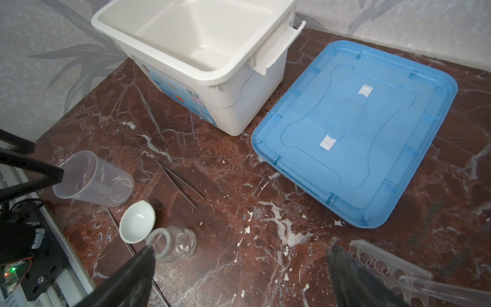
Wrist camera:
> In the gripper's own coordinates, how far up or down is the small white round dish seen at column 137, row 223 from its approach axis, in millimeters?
157 mm down
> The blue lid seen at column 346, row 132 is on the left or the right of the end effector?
right
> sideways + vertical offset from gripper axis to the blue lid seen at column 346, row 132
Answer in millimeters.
205 mm to the right, 23 mm down
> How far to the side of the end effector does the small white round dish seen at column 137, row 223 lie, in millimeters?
181 mm to the left
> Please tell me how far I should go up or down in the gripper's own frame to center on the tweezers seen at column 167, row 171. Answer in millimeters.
104 mm down
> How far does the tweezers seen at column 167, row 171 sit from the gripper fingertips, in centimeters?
~30.7 cm
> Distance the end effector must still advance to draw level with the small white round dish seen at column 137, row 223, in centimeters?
~16.8 cm
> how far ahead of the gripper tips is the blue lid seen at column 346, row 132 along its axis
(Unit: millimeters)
~241 mm
